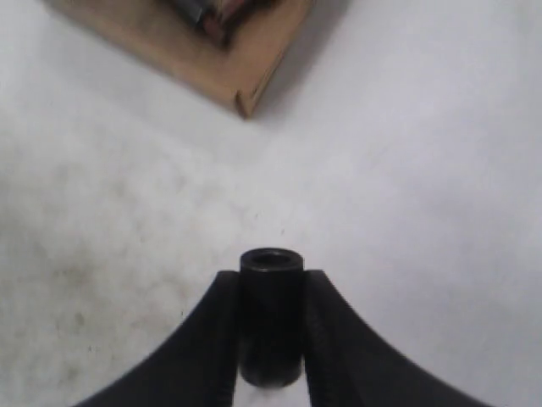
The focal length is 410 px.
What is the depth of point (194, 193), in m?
0.257
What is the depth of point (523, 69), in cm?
25.2
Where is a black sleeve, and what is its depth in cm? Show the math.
Position in the image: (271, 331)
Edge pixels: (271, 248), (271, 387)
Size in the image = 387 - 248 = 139 px
True size ≈ 3.6 cm
Distance = focal length · true size / size in the image = 410 · 3.6 / 139 = 10.6 cm
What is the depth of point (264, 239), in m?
0.251
